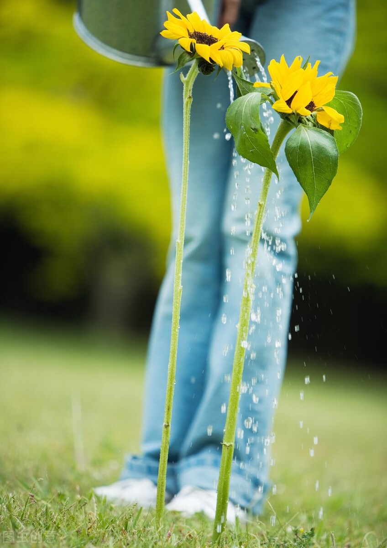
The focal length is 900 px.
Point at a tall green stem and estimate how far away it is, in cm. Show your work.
Location: (178, 296)
Edge pixels: (159, 526), (195, 62)
Size in pixels = sqrt((195 - 159)^2 + (526 - 62)^2) = 465 px
Actual size: about 69.7 cm
Depth = focal length * actual size / size in pixels = 900 * 69.7 / 465 = 134.9 cm
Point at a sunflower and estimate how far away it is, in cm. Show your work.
Location: (206, 39)
Edge pixels: (166, 21), (249, 52)
Size in pixels = sqrt((249 - 166)^2 + (52 - 21)^2) = 89 px
Actual size: about 13.1 cm
Depth = focal length * actual size / size in pixels = 900 * 13.1 / 89 = 132.5 cm
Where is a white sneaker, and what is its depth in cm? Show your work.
Location: (202, 504)
Edge pixels: (173, 497), (246, 514)
Size in pixels = sqrt((246 - 173)^2 + (514 - 497)^2) = 75 px
Actual size: about 13.2 cm
Depth = focal length * actual size / size in pixels = 900 * 13.2 / 75 = 158.4 cm
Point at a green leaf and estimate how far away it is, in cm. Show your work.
Location: (313, 161)
Edge pixels: (307, 126), (310, 218)
Size in pixels = sqrt((310 - 307)^2 + (218 - 126)^2) = 92 px
Actual size: about 13.2 cm
Depth = focal length * actual size / size in pixels = 900 * 13.2 / 92 = 129.1 cm
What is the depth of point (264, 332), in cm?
168.8
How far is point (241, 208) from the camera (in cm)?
173.6
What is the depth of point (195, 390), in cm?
186.3
